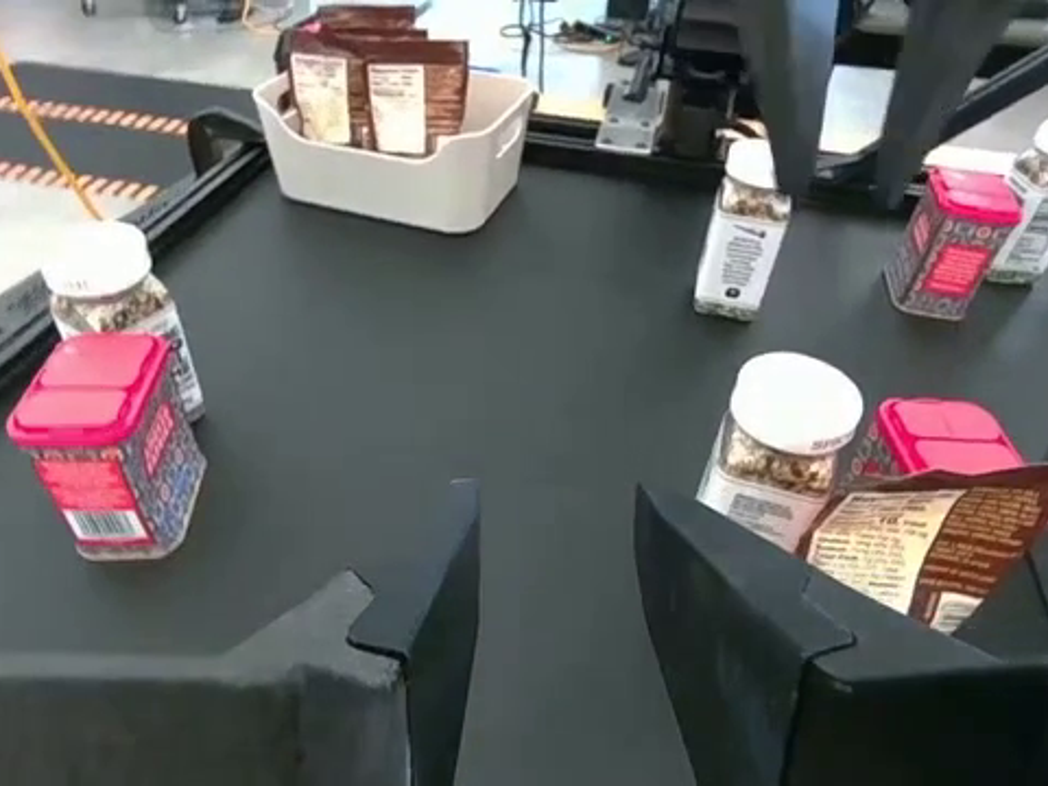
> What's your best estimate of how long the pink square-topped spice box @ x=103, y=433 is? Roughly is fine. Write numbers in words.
Four inches
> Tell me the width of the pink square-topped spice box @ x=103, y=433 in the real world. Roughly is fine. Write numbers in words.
Three inches
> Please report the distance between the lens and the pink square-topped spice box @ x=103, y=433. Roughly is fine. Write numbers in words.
Eleven inches
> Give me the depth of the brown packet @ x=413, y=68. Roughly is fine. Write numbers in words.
Nineteen inches
